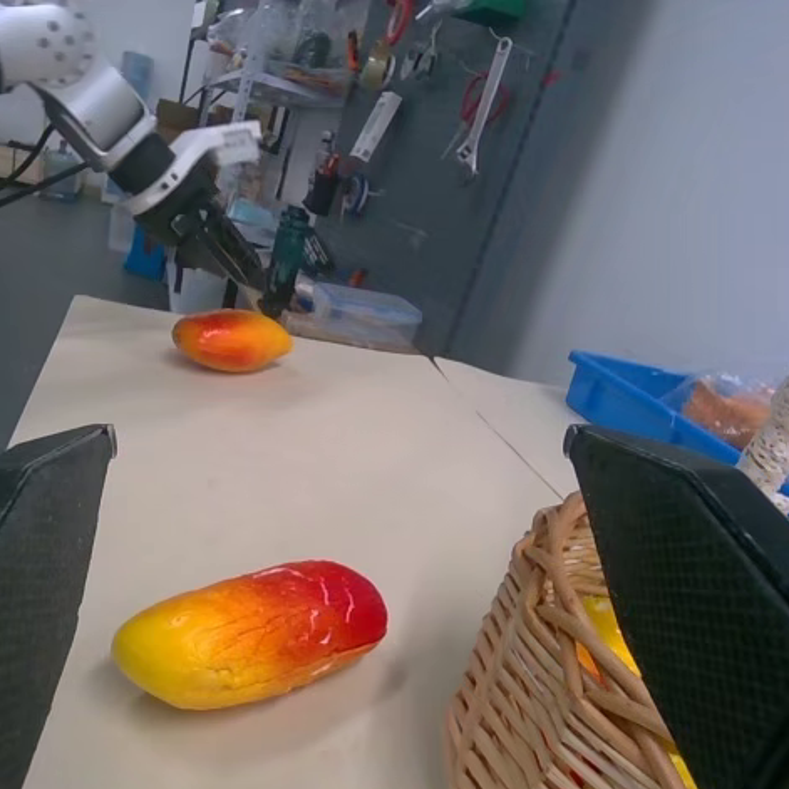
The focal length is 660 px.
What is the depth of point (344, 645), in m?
0.262
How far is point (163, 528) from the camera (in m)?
0.350
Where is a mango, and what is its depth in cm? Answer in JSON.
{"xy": [250, 637], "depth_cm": 23.8}
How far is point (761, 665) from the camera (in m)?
0.061
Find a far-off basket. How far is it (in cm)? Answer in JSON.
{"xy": [540, 729], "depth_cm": 19.5}
